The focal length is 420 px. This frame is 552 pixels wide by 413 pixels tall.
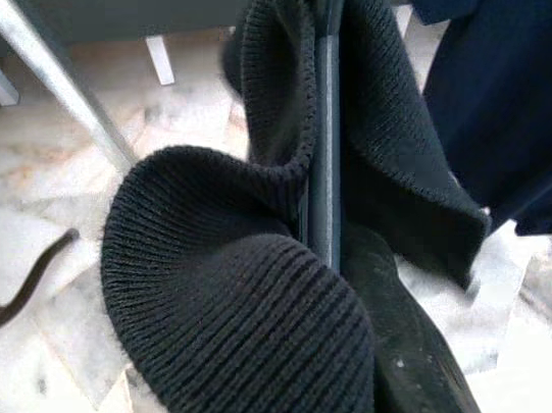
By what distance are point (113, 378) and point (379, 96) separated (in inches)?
29.34

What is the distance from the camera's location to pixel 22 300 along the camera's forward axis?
2.076ft

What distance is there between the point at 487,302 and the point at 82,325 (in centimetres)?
74.0

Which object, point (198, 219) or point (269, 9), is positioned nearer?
point (198, 219)

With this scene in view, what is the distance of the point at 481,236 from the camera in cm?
9.7

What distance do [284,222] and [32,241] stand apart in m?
0.915

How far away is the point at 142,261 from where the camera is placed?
0.203 ft

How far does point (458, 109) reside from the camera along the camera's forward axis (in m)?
0.544

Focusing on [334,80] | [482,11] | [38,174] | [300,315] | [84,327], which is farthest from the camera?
[38,174]

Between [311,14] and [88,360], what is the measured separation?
77.2cm

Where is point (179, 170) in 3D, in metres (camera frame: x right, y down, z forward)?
(-0.015, -0.005, 0.063)

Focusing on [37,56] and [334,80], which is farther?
[37,56]

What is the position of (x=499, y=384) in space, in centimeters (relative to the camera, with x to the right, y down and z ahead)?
(37.4, 29.9, 68.7)

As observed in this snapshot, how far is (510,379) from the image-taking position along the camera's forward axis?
0.690 meters

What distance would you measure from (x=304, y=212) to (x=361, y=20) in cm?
4.2

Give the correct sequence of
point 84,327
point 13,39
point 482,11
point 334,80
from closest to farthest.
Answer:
point 334,80, point 13,39, point 482,11, point 84,327

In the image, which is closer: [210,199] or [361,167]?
[210,199]

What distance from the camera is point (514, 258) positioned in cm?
79.9

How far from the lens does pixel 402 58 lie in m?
0.088

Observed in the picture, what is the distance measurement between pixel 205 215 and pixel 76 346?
30.70 inches

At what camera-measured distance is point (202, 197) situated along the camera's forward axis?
6.6 centimetres

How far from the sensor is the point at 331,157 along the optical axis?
76mm

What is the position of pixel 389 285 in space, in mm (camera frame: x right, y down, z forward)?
(19, 13, 68)
